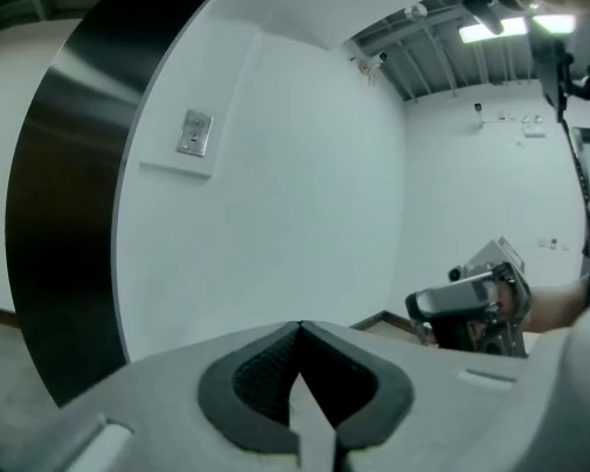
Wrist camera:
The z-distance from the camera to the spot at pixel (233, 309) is 38.3 in.
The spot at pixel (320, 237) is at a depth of 51.0 in.
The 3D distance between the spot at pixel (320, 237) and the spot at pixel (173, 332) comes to 44.0 in.
